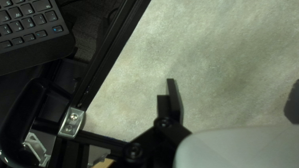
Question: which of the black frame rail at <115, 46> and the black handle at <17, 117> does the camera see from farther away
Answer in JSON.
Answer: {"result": "black handle"}

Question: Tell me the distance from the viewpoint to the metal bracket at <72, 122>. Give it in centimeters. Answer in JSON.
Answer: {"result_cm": 24.0}

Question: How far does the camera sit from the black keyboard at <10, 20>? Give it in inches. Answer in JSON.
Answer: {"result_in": 12.4}

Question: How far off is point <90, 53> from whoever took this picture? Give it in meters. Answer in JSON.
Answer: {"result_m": 1.155}

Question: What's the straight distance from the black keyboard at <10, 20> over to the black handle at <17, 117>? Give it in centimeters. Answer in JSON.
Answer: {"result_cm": 15.8}

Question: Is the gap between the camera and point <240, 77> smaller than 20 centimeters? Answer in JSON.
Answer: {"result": false}

